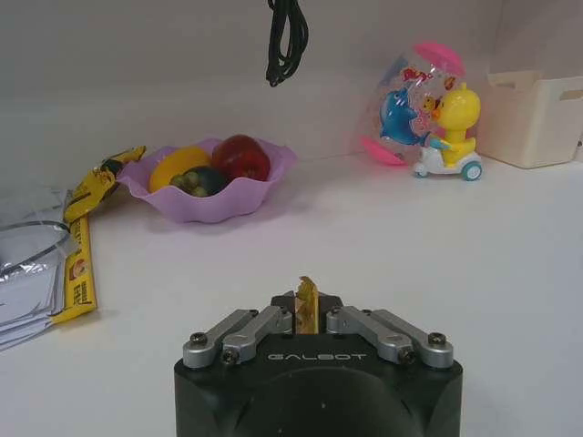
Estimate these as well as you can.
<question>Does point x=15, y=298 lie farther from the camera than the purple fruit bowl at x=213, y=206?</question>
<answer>no</answer>
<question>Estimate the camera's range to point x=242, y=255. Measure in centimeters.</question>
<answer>roughly 33.3 centimeters</answer>
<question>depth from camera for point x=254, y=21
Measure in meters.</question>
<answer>roughly 0.469 meters</answer>
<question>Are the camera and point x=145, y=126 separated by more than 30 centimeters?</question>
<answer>yes</answer>
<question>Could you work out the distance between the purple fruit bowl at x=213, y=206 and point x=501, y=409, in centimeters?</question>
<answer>roughly 28.0 centimeters</answer>
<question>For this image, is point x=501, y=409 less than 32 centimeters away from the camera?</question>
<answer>yes</answer>
